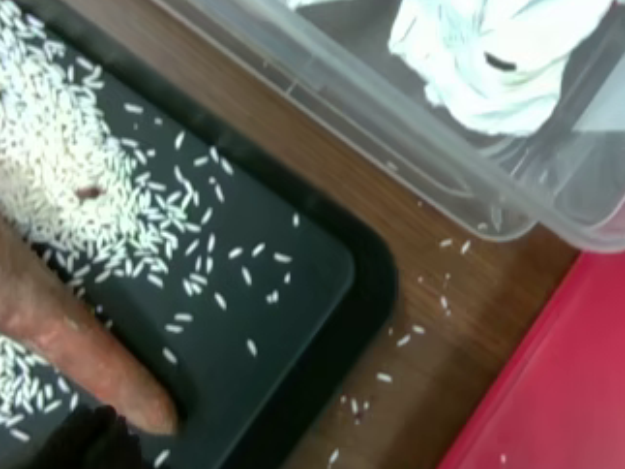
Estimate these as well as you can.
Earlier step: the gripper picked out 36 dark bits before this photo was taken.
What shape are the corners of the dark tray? The visible corner of the tray is rounded.
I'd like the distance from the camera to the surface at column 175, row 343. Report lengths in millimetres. 265
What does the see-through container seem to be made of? It seems to be made of clear plastic.
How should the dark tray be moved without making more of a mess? Keep it level and move it slowly so the loose grains don't slide off.
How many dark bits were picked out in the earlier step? 36 dark bits
